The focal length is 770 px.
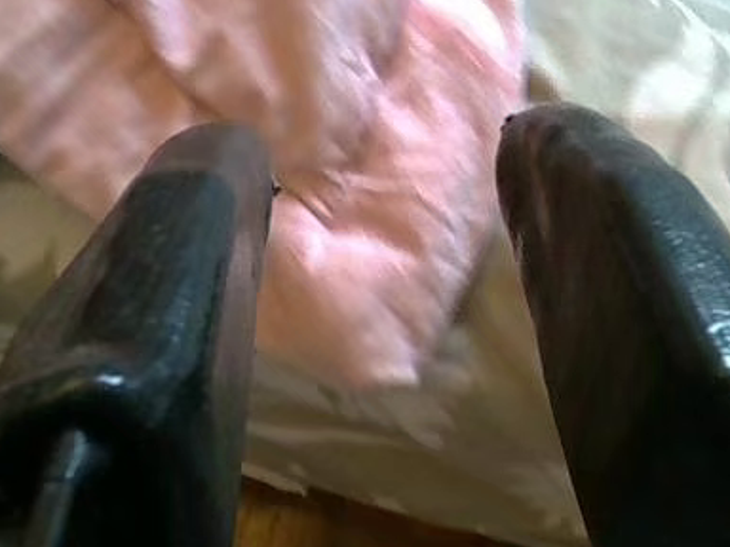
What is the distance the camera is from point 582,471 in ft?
0.25

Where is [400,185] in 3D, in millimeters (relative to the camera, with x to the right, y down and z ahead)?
(10, -26, 223)

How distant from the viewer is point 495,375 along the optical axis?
0.811ft

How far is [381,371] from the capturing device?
0.722ft

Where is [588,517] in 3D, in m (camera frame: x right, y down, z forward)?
(0.023, 0.025, 0.078)

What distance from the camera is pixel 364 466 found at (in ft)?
1.12

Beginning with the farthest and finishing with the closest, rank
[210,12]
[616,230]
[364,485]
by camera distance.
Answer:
[364,485], [210,12], [616,230]

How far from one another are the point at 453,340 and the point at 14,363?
0.18 metres

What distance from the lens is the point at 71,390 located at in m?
0.07

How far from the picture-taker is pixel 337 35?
0.711ft

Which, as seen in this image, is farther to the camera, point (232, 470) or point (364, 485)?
point (364, 485)

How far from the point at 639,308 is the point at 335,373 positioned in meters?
0.17

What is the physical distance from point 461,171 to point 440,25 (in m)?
0.05

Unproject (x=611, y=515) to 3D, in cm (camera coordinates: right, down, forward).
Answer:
(2.4, 2.4, 7.4)

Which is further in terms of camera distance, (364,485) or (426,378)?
(364,485)

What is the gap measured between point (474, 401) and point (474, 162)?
0.08m

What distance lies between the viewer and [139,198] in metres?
0.07

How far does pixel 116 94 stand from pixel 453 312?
122 mm

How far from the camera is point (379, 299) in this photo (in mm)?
219

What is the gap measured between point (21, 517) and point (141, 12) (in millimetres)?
189

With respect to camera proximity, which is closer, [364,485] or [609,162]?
[609,162]

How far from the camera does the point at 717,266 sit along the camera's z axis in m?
0.06

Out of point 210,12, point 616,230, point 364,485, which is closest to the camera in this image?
point 616,230
